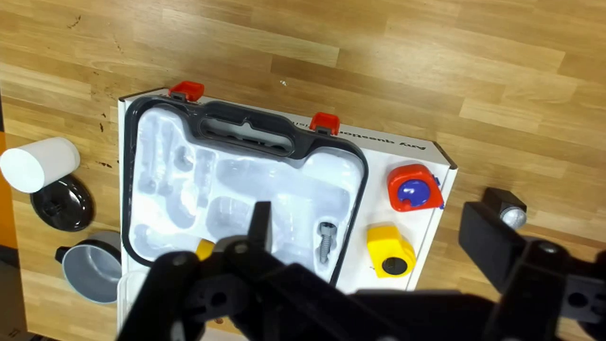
If I'm looking through this camera, how far away is the grey screw at (325, 244)? Round it.

The grey screw at (325, 244) lies at roughly 41 cm from the camera.

Find the distance between pixel (25, 138) and the camera. Round it.

The distance between the camera and pixel (25, 138) comes out to 61 cm.

Distance from camera: which is greater, pixel (188, 294) or pixel (418, 33)?

Comparing pixel (188, 294) with pixel (418, 33), the object at greater depth is pixel (418, 33).

How far off is pixel (430, 20) from whoever took this picture? Round it.

Seen from the camera, pixel (430, 20) lies at a depth of 46 cm.

Next: pixel (107, 125) or pixel (581, 157), which is closer to the camera?

Of pixel (107, 125) and pixel (581, 157), the camera is closer to pixel (581, 157).

